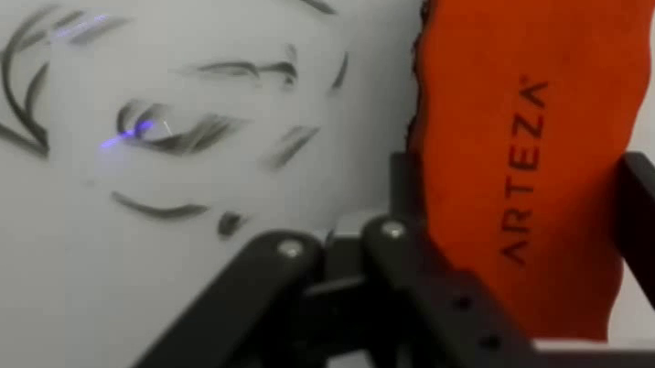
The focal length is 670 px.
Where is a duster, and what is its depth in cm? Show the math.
Position in the image: (537, 25)
Edge pixels: (418, 121), (625, 146)
Size in the image = √((625 − 418)² + (146 − 121)²) = 209 px
Actual size ≈ 4.8 cm
Distance = focal length × actual size ÷ size in the image = 670 × 4.8 ÷ 209 = 15.4 cm
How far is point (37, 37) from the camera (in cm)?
20.4
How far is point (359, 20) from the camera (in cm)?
20.4
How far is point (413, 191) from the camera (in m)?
0.142
